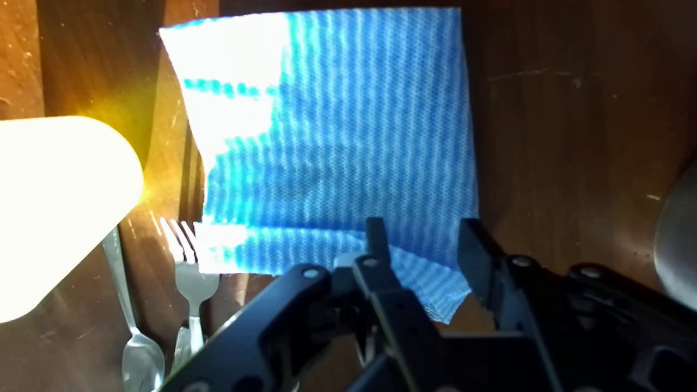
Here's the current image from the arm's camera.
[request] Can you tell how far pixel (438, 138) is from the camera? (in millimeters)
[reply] roughly 191 mm
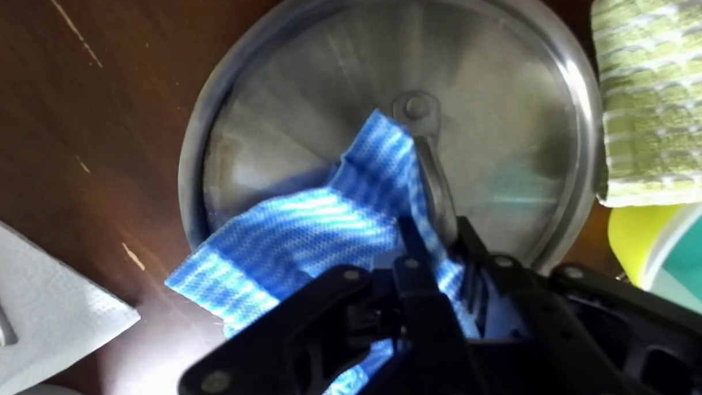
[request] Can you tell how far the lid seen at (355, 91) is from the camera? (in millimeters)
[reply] roughly 202 mm
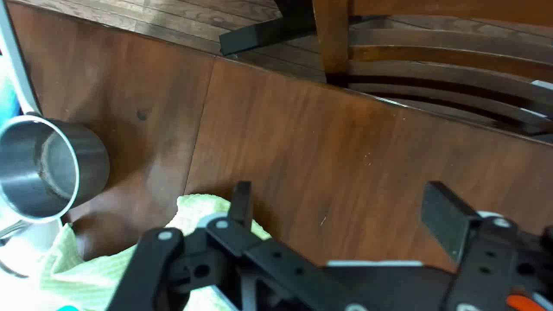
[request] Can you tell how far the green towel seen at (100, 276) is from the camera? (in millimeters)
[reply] roughly 491 mm
